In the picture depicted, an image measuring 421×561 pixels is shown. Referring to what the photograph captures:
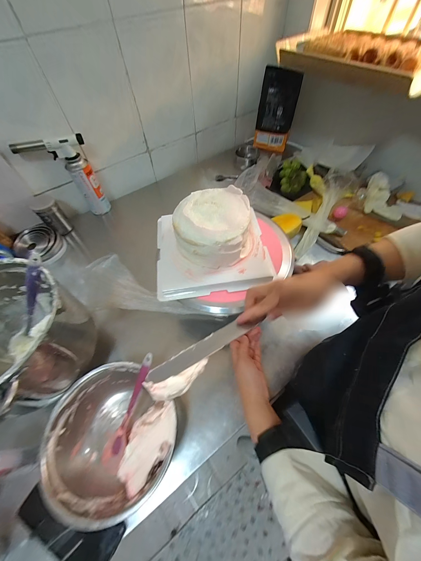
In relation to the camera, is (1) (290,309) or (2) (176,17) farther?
(2) (176,17)

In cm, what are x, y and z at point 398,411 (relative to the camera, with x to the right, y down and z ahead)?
(15.4, 10.7, 18.2)

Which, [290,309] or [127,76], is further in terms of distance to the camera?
[127,76]

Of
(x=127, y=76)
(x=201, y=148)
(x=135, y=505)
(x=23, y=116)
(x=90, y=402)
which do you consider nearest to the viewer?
(x=135, y=505)

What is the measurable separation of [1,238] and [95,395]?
53.6 centimetres

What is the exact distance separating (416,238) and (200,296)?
1.132 ft

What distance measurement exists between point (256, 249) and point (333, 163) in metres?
0.579

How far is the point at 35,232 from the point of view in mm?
636

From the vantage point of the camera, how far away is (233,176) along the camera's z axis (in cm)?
82.5

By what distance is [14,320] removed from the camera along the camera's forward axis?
0.468 meters

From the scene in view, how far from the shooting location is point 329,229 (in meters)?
0.630

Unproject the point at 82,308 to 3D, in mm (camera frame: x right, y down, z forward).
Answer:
(-252, 54, 438)

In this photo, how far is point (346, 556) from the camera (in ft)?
0.693

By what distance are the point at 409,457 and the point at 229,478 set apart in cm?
108.3

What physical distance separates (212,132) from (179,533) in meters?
1.569

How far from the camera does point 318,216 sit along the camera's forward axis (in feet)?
2.144

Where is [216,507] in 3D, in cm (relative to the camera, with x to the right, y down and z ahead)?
(2.5, 93.2, 91.0)

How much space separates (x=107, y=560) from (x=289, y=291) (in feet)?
1.602

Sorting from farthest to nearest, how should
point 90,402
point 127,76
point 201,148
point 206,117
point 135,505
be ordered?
1. point 201,148
2. point 206,117
3. point 127,76
4. point 90,402
5. point 135,505

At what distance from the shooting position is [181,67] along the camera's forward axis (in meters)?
0.648

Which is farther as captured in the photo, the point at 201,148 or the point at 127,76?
the point at 201,148

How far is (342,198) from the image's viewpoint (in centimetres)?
71.1

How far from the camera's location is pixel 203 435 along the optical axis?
1.350ft
